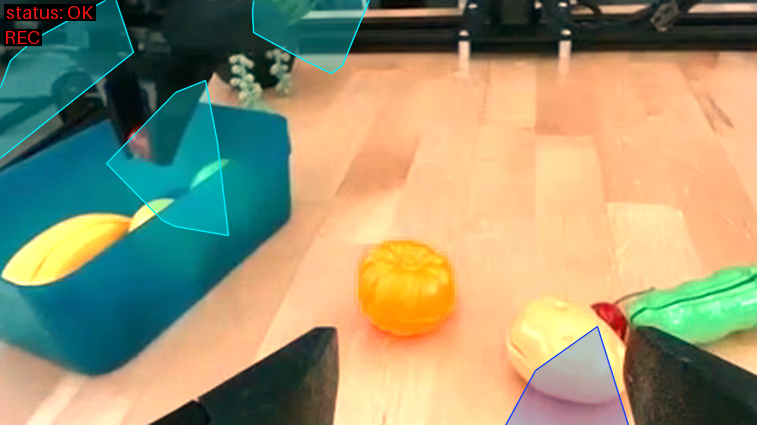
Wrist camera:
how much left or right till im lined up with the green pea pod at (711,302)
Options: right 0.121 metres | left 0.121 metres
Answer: right 0.121 metres
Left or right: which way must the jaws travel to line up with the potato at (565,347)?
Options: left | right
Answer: right
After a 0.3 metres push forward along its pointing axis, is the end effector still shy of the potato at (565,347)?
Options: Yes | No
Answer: No
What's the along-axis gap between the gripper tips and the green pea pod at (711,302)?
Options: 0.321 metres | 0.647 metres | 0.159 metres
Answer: 0.159 metres
